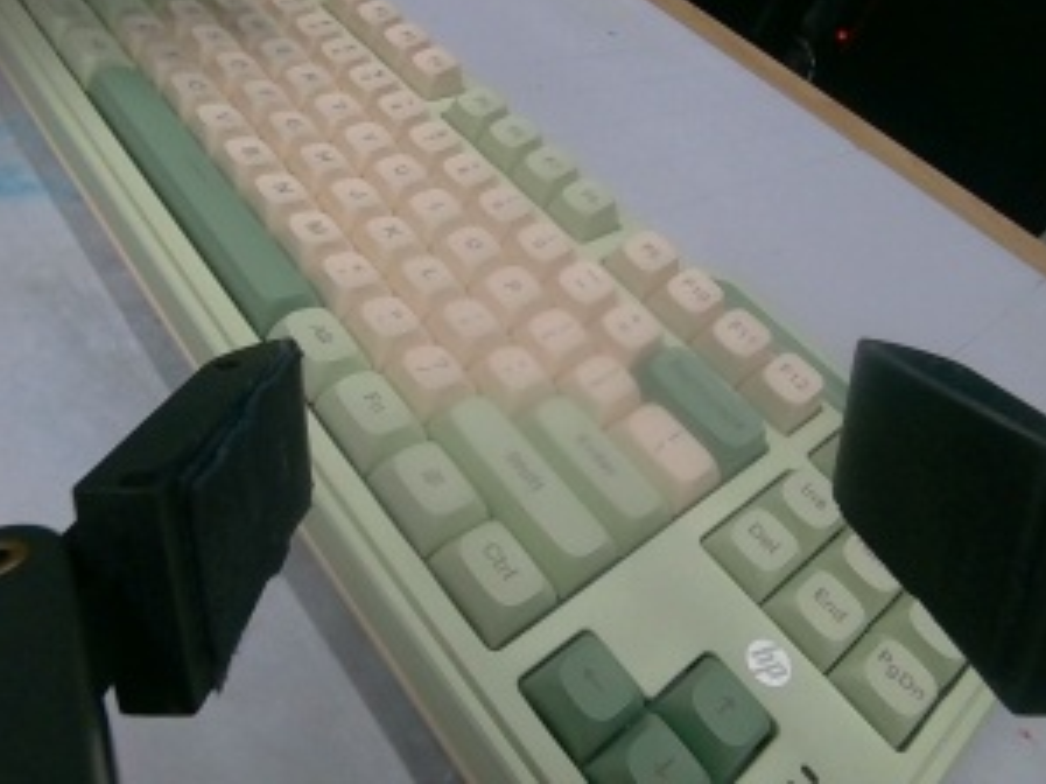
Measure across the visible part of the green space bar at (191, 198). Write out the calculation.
Physical size ≈ 1.7 cm
Edge pixels: (173, 212), (221, 177)
Size in the image = √((221 − 173)² + (212 − 177)²) = 59 px
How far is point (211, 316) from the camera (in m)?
0.190
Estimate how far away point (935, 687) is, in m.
0.162
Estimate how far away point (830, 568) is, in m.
0.178
